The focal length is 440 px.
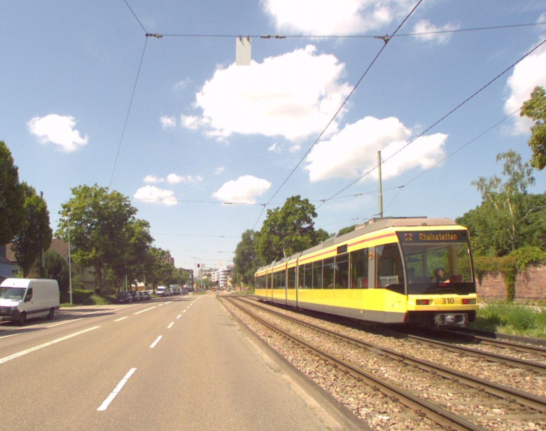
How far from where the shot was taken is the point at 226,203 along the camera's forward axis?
74.8ft

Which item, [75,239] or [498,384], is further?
[75,239]

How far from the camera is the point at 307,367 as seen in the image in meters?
8.07

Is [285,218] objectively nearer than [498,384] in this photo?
No

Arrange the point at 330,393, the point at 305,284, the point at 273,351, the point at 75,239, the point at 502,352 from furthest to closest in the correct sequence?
1. the point at 75,239
2. the point at 305,284
3. the point at 502,352
4. the point at 273,351
5. the point at 330,393

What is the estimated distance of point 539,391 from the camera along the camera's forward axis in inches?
268

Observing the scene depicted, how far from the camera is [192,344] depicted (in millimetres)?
11852

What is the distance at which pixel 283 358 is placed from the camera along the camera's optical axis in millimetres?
8766

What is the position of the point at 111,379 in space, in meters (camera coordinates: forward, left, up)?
(6.75, 2.70, -2.69)

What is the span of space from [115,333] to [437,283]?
10723 millimetres

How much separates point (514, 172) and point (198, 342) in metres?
44.2

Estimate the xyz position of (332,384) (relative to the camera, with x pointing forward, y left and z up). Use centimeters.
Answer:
(677, -88, -256)

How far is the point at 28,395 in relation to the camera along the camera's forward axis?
5.48 meters

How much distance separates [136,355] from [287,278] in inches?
741

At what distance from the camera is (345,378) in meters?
7.35

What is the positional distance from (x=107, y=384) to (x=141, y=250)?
61033 millimetres

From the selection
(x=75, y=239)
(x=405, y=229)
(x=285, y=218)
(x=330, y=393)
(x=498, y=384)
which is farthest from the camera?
(x=285, y=218)

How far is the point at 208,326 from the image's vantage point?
59.2ft

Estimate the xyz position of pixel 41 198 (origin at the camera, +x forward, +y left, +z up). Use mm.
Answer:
(36814, 20786, 1777)

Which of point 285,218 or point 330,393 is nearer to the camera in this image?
point 330,393

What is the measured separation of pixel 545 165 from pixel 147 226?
5330 centimetres

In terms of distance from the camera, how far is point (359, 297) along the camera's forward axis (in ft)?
48.9

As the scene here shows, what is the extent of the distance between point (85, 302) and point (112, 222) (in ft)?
34.3
